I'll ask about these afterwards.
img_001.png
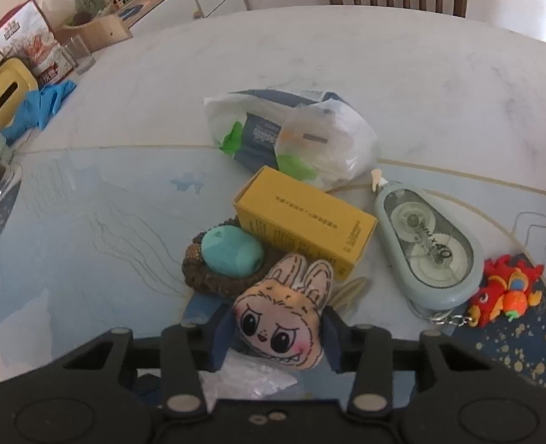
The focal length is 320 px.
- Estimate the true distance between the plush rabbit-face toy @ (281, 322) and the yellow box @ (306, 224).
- approx 5.5 centimetres
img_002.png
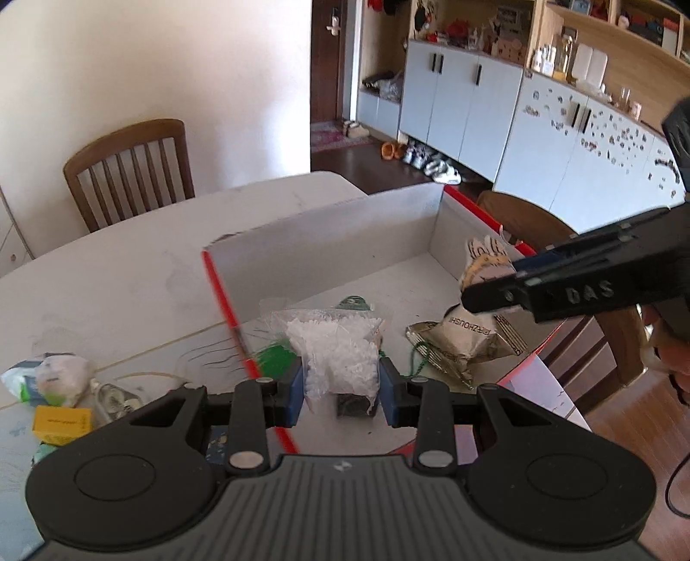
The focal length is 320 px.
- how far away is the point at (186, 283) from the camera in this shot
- About 38.1 centimetres.
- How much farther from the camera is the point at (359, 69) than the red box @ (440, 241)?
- Roughly 211.0 centimetres farther from the camera.
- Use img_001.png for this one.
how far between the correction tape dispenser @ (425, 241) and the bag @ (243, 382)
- 12.2 centimetres or so.
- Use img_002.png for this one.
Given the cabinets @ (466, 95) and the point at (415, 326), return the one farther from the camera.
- That's the cabinets @ (466, 95).
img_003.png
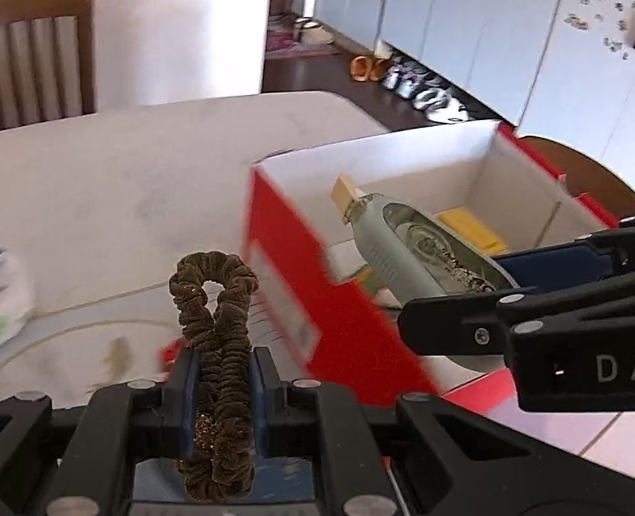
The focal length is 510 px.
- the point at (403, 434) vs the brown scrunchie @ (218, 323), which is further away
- Farther: the brown scrunchie @ (218, 323)
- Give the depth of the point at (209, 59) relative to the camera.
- Around 134.8 centimetres.
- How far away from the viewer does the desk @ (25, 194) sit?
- The desk @ (25, 194) sits about 44.7 centimetres away.
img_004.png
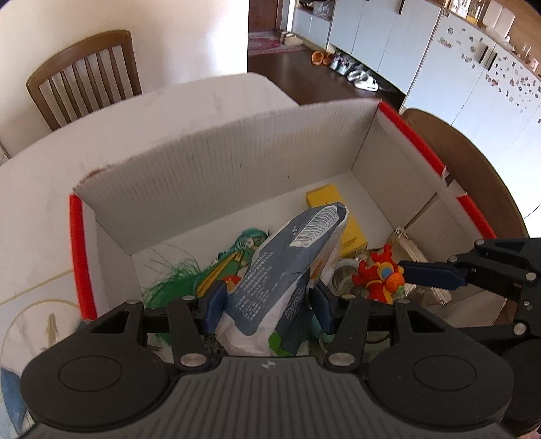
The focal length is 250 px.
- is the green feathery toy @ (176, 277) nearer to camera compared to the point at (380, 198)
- Yes
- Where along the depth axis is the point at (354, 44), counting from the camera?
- About 170.3 centimetres from the camera.
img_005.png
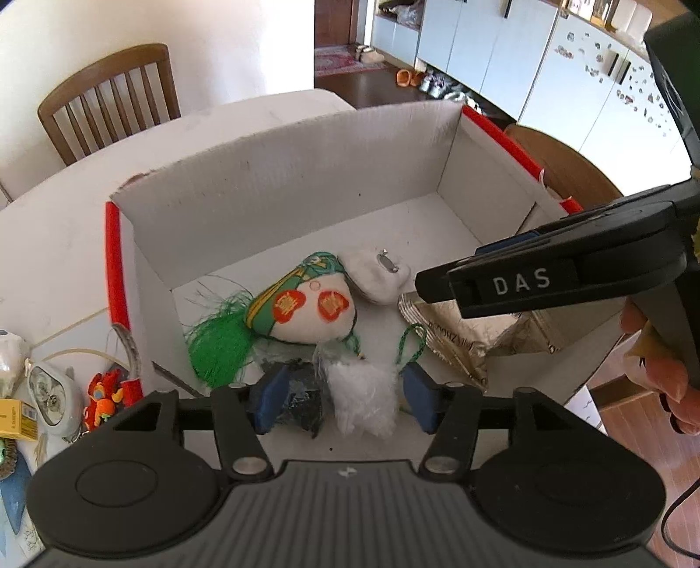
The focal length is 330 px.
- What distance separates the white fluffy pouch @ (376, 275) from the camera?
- Maybe 23.2 centimetres.
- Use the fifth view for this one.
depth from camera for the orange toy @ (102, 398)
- 18.4 centimetres or so.
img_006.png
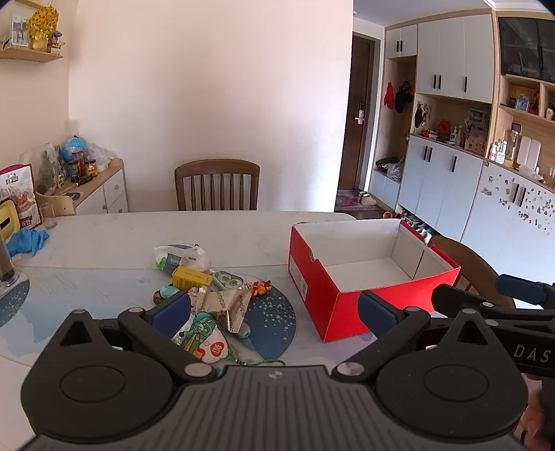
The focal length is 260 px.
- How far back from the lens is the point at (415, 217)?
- Maybe 249.8 centimetres.
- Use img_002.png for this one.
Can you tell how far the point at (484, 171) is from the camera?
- 190.5 centimetres, roughly.
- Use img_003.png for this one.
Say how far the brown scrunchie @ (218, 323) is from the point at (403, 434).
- About 8.3 centimetres apart.
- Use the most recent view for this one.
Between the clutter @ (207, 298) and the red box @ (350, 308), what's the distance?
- 22.9 centimetres or so.
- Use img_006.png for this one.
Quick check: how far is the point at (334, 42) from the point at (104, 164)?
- 146.1 centimetres or so.
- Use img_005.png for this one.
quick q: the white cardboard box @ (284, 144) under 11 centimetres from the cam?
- No
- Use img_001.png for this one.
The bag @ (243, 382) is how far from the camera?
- It's roughly 13.3 centimetres from the lens.
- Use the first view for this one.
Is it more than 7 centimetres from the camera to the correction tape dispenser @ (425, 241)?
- Yes
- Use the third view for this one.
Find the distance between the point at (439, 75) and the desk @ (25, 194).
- My estimate is 233.5 centimetres.
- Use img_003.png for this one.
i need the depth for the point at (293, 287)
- Estimated at 36.2 centimetres.
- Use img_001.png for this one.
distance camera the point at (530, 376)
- I'd say 11.7 centimetres.
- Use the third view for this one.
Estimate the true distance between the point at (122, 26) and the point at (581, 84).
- They're about 170.3 centimetres apart.
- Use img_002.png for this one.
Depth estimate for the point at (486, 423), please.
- Roughly 7.7 centimetres from the viewpoint.
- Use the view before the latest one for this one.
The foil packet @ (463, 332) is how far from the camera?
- About 20.7 centimetres from the camera.
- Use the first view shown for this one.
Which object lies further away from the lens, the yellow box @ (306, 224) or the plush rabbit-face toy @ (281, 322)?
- I think the yellow box.
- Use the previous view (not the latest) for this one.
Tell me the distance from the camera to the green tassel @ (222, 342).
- Close to 22.3 centimetres.
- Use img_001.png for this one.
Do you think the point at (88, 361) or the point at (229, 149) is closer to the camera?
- Closer: the point at (88, 361)
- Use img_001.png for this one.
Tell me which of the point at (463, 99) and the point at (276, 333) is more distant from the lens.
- Looks like the point at (463, 99).
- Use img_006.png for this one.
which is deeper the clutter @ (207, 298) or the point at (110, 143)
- The more distant is the point at (110, 143).
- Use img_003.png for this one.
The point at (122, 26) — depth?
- 112.9 centimetres, roughly.
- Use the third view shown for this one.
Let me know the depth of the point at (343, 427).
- 8.8 centimetres, roughly.
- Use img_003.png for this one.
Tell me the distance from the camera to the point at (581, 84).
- That's 176.6 centimetres.
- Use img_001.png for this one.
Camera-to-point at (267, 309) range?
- It's roughly 12.9 centimetres from the lens.
